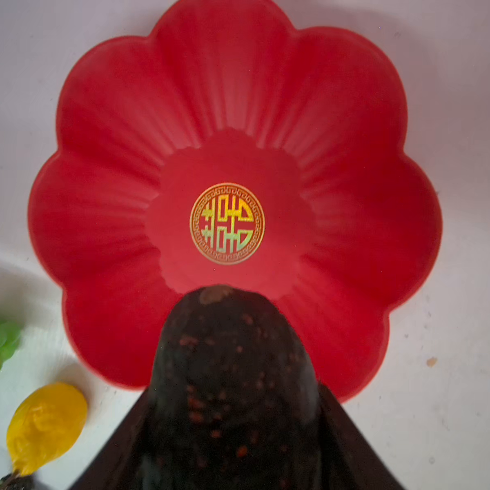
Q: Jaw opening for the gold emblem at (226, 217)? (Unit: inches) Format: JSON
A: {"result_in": 2.3}
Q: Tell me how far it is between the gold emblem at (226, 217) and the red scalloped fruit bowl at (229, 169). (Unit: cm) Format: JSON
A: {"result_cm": 3.5}
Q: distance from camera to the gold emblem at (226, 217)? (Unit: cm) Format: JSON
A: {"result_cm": 21.7}
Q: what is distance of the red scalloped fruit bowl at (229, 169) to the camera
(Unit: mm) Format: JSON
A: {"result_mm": 213}
